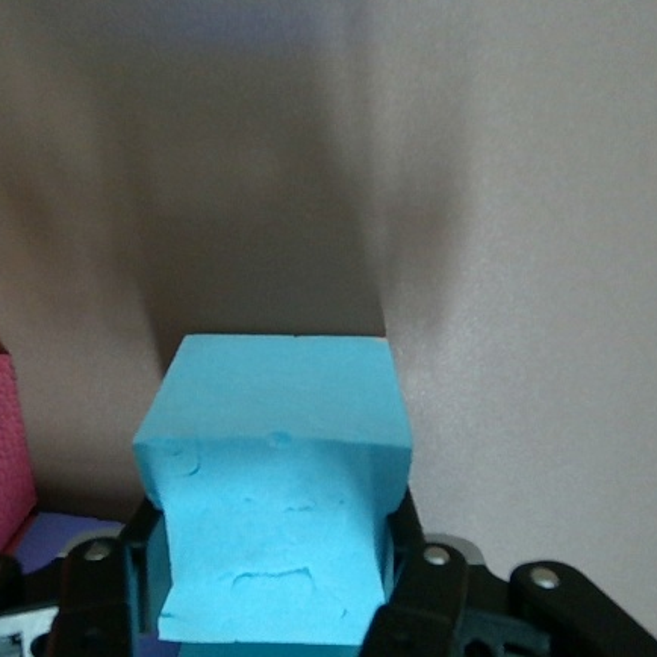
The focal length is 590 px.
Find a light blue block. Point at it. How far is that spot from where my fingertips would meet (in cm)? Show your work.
Where the fingertips would meet: at (282, 522), depth ≈ 16.4 cm
Light blue block: at (273, 444), depth ≈ 12.8 cm
Forward = object depth - fingertip depth = 12.8 - 16.4 = -3.6 cm
Right of the fingertips ≈ 0.0 cm
Down from the fingertips ≈ -3.1 cm
Distance = sqrt(forward^2 + right^2 + down^2) = sqrt((-3.6)^2 + 0.0^2 + (-3.1)^2) = 4.8 cm
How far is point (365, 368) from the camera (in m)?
0.158
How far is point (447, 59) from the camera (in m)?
0.150
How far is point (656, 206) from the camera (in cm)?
16.2
